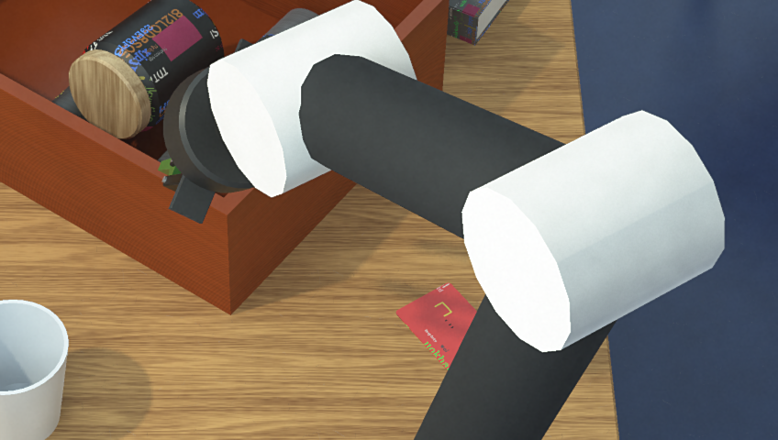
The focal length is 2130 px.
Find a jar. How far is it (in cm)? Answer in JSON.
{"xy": [142, 65], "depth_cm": 167.5}
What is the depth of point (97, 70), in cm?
167.8
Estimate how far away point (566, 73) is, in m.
1.861
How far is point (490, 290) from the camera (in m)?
1.051
